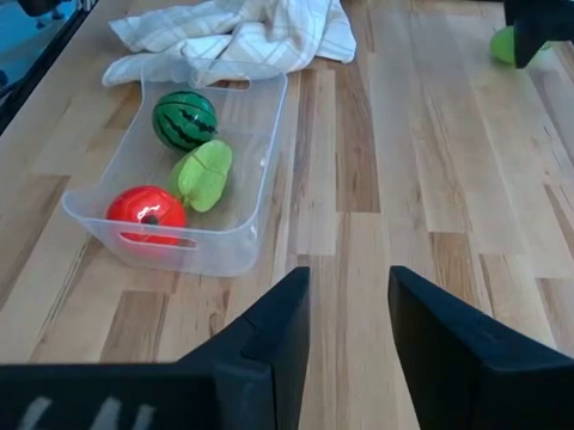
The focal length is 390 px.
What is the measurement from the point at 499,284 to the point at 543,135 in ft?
0.730

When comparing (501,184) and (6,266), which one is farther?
(501,184)

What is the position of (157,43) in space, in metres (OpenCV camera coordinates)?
(-0.159, -0.212, 0.492)

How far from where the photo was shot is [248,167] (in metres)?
0.406

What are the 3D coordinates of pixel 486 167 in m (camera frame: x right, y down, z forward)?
(0.216, -0.051, 0.404)

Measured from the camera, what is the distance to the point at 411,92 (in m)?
0.478

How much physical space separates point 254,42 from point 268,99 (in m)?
0.067

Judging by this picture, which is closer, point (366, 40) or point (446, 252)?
point (446, 252)

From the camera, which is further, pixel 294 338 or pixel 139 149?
pixel 139 149

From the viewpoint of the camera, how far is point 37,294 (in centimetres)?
32.6

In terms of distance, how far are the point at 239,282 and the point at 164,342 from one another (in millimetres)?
73

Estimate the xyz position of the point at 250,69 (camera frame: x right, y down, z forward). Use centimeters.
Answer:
(-4.2, -17.1, 46.1)

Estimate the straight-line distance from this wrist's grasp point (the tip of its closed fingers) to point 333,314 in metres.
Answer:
0.214

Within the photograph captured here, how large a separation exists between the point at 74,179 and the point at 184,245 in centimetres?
16.1

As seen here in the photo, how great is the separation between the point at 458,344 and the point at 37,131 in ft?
1.603

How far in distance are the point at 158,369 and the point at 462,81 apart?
550 mm

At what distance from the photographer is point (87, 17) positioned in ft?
1.884

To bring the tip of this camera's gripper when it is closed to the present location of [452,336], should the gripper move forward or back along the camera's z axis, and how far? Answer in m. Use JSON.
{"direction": "back", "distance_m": 0.044}

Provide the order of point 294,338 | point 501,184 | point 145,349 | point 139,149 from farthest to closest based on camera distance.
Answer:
point 139,149 → point 501,184 → point 145,349 → point 294,338

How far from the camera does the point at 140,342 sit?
11.88 inches

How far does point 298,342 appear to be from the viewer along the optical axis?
8.0 centimetres

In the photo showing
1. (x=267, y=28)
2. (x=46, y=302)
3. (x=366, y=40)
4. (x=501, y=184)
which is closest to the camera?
(x=46, y=302)

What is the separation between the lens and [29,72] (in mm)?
494

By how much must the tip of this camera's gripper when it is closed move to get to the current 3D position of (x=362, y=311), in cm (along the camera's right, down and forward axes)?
(4.3, 5.9, 20.5)

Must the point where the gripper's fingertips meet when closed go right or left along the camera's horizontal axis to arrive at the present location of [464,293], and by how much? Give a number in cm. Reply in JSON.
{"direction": "right", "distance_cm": 13.3}

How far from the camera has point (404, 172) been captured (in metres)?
0.400

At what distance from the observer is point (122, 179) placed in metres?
0.396
